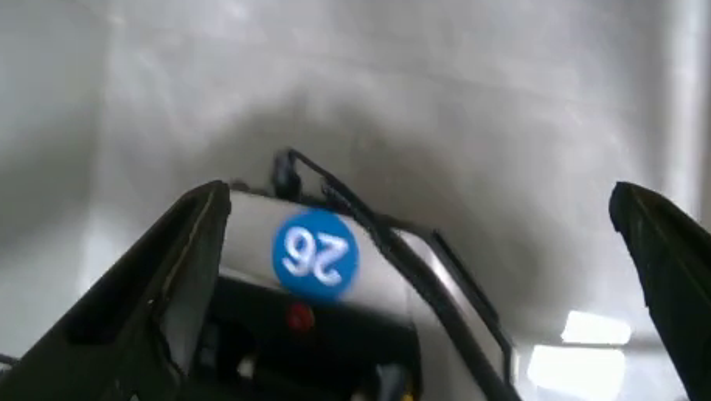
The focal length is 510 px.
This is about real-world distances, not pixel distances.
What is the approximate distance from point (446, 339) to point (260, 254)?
0.216 meters

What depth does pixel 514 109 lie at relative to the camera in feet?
2.326

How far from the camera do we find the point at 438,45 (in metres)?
0.732

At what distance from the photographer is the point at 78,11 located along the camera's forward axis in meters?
0.791

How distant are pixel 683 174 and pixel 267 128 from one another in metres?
0.609

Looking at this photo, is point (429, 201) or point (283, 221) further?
point (429, 201)

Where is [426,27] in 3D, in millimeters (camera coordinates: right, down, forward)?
(103, -251, 734)

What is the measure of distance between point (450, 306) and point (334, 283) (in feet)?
0.400

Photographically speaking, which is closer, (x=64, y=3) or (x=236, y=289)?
(x=236, y=289)

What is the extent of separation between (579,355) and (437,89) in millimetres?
446

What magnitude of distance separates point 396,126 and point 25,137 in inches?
21.25

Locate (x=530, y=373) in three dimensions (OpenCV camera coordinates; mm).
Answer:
(265, 263, 749)

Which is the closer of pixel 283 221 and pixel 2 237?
pixel 283 221

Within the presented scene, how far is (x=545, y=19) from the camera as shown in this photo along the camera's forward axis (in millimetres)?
687

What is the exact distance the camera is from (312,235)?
1.742ft

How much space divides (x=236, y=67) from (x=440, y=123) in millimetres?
339

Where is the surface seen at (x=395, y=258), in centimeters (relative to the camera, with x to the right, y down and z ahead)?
(4.0, 5.9, 50.6)

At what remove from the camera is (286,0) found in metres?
0.789

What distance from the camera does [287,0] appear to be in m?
0.788

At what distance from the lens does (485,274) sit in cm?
74.4

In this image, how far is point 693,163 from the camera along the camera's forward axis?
25.68 inches
